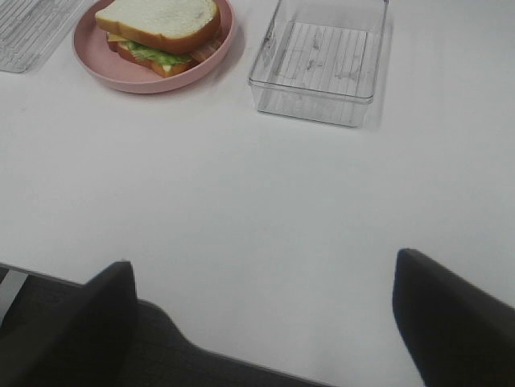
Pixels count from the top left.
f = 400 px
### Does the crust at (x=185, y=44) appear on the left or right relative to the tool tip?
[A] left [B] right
[A] left

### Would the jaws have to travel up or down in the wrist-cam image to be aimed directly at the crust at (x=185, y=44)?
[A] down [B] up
[B] up

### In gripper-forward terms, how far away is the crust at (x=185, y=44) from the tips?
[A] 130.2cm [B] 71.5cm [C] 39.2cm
[C] 39.2cm

